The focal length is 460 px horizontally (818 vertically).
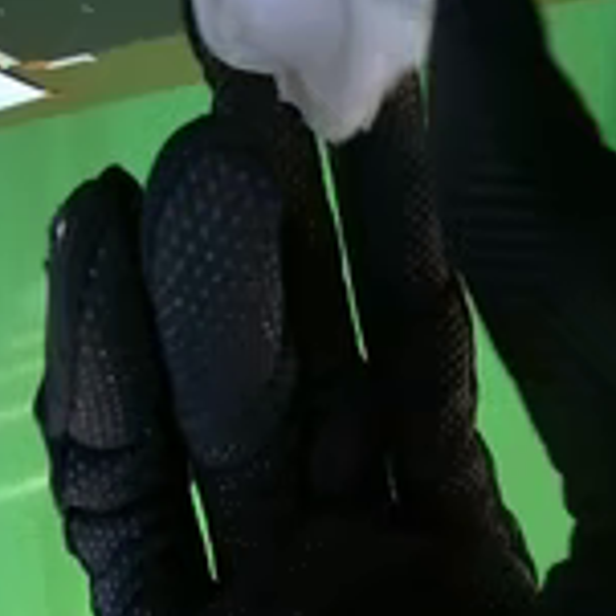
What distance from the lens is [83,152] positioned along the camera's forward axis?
0.726 metres

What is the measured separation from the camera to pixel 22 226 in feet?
2.345

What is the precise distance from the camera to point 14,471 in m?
0.728

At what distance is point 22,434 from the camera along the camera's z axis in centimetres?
72.8
